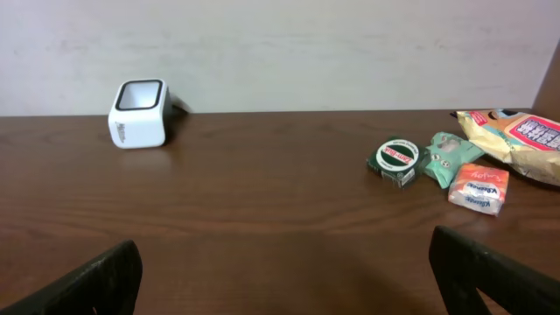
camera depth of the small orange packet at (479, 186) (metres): 0.340
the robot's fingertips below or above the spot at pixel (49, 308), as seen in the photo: above
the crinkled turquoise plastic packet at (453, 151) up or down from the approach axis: down
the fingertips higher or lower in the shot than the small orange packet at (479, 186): lower
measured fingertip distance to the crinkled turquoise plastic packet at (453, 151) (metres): 0.406
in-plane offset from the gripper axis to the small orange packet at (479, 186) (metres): right: 0.242 / down: 0.104
